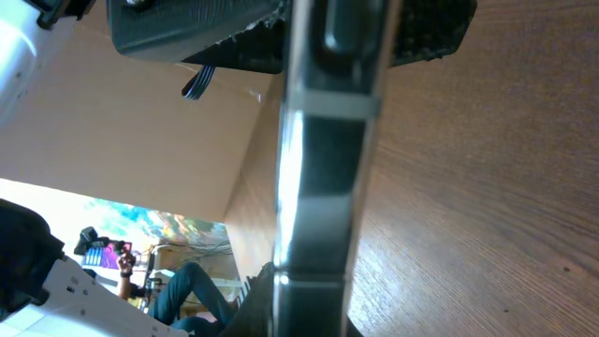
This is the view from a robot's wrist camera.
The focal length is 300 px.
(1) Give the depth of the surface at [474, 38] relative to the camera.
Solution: Approx. 29.3 cm
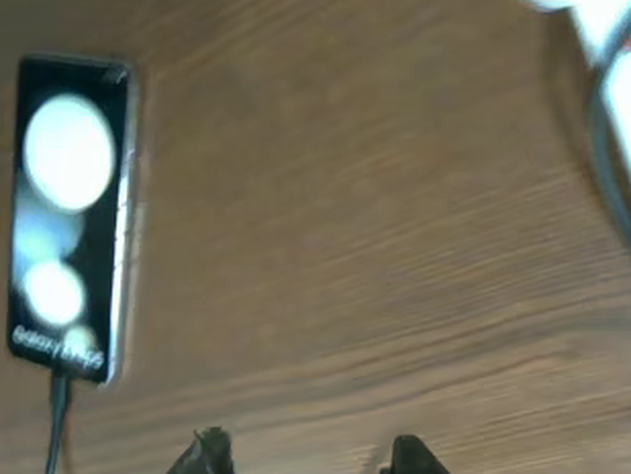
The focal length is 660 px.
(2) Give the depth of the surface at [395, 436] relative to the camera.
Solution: Approx. 29.8 cm
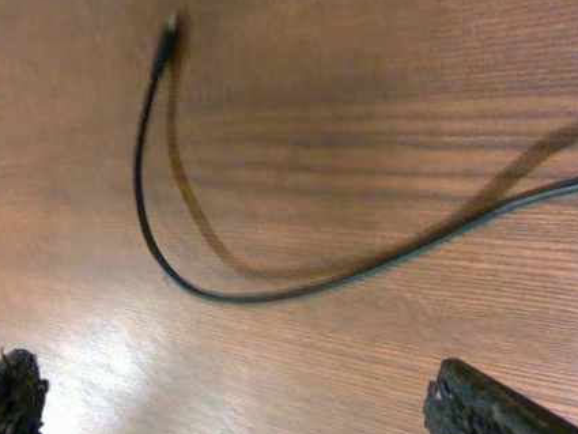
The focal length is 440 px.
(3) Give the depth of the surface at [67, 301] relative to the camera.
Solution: Approx. 27.3 cm
